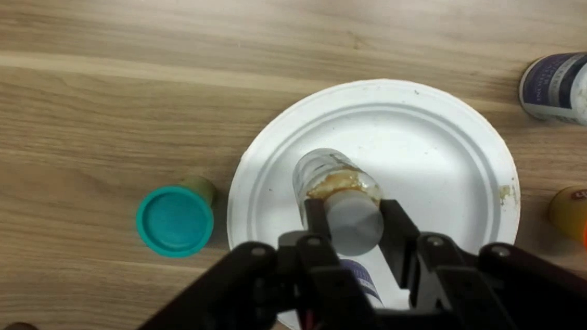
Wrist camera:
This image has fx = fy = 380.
spatial distance the surface at 341,40 to the surface at 401,16 (millimeters)	45
depth reading for the surface at 85,13 (millimeters)	272
the surface at 222,168 camera depth (millimeters)	299
camera-to-surface at 370,228 distance (millimeters)	162
point-to-point distance the surface at 370,228–the surface at 242,137 (millimeters)	158
est. distance the surface at 85,13 to the surface at 222,168 (millimeters)	147
depth of the surface at 341,40 (millimeters)	278
